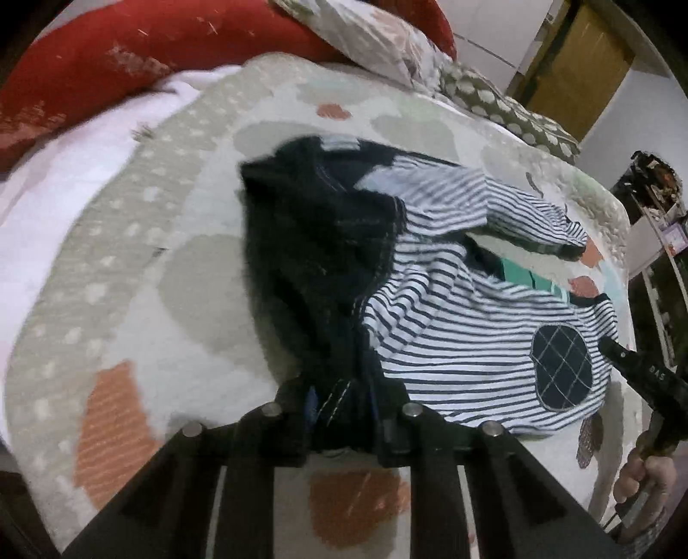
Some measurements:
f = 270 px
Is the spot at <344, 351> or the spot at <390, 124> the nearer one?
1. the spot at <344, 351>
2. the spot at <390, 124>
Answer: 1
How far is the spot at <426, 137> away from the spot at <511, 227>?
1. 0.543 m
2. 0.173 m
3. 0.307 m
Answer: 2
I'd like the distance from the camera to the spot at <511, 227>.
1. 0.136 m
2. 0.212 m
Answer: 2
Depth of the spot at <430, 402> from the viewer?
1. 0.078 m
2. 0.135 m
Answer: 2
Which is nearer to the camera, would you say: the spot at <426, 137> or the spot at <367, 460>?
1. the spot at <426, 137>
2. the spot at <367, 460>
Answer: 2
